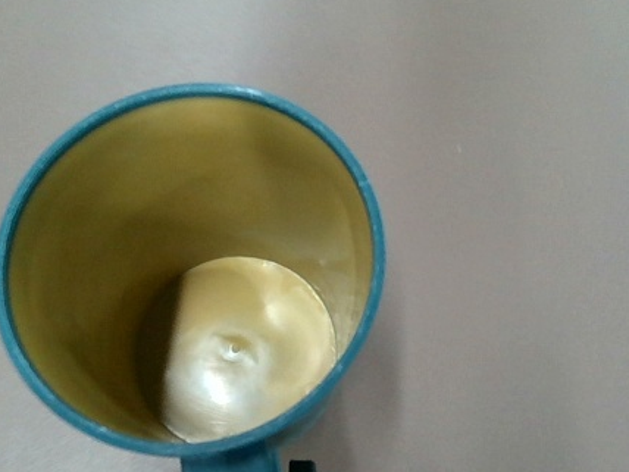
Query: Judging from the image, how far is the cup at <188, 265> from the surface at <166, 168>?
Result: 0.057 m
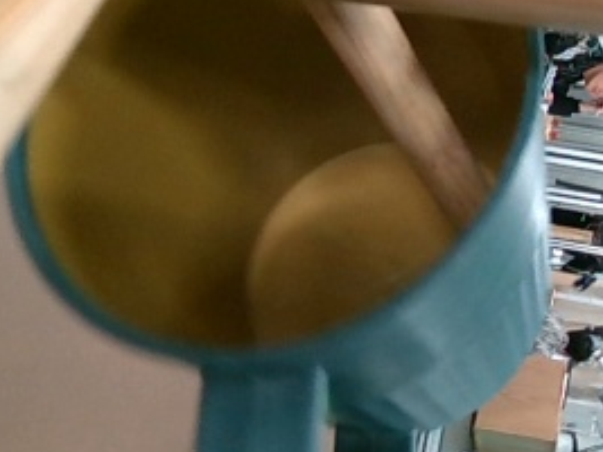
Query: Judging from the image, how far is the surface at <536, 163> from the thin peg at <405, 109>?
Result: 0.024 m
